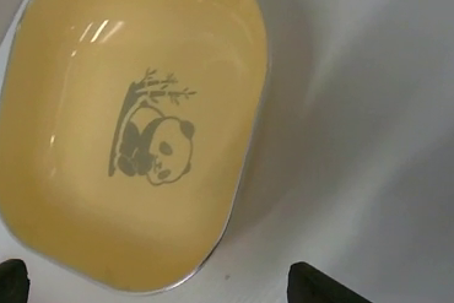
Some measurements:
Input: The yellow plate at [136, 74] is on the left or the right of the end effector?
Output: Left
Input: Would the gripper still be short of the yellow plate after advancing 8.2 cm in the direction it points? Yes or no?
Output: Yes
